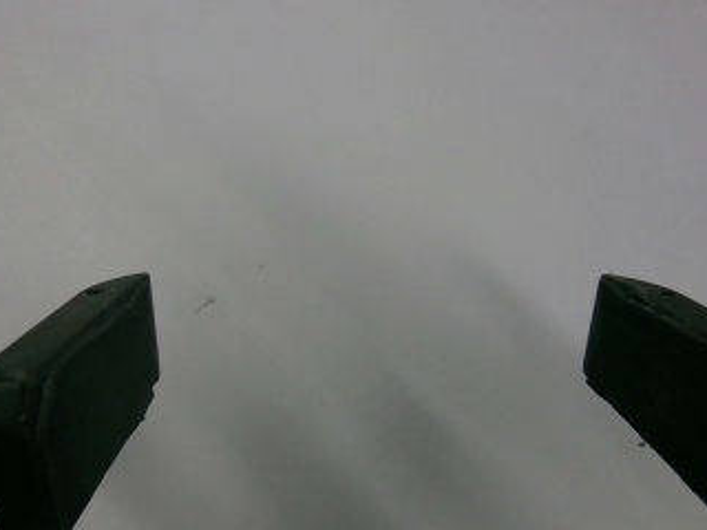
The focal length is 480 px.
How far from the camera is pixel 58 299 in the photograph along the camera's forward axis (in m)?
0.128

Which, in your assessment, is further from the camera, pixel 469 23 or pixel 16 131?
pixel 469 23

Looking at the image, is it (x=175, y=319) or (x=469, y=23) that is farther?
(x=469, y=23)

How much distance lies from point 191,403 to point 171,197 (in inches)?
2.47

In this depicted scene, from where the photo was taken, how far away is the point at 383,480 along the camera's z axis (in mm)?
124

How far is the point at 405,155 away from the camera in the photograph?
16.6cm

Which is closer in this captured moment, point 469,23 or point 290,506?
point 290,506

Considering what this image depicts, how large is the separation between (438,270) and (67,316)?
107 mm

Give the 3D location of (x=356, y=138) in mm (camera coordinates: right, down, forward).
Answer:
(1, -44, 166)

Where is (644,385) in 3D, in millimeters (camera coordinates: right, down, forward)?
(47, 20, 80)

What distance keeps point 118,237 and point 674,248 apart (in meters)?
0.182

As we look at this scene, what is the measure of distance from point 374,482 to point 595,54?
189 millimetres

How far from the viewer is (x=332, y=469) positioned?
0.123m

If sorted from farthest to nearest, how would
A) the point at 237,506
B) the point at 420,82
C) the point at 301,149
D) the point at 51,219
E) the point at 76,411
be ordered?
the point at 420,82, the point at 301,149, the point at 51,219, the point at 237,506, the point at 76,411

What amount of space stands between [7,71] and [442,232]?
0.154 meters

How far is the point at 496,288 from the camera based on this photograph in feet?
0.497

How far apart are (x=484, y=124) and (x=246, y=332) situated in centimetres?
11.4

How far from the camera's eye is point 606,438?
0.138 meters

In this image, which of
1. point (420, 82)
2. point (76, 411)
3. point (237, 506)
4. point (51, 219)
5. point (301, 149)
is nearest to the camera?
point (76, 411)

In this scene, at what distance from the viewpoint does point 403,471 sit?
12.6 cm

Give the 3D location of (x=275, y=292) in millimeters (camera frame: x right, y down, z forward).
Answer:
(-23, 8, 139)

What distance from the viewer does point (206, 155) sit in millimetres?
153

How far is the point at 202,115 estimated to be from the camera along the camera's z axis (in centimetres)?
15.9
